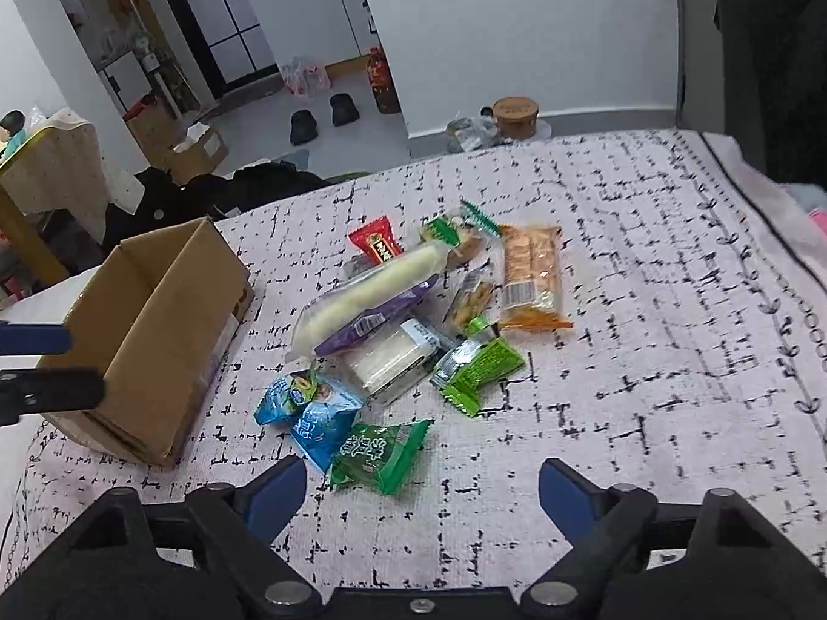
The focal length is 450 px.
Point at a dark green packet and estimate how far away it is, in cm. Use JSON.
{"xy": [377, 456], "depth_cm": 25.4}
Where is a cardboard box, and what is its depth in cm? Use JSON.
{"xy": [159, 314], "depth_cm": 30.9}
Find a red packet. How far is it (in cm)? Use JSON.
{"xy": [374, 238], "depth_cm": 35.6}
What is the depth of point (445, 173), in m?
0.458
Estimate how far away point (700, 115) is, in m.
1.062
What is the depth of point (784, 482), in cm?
19.0
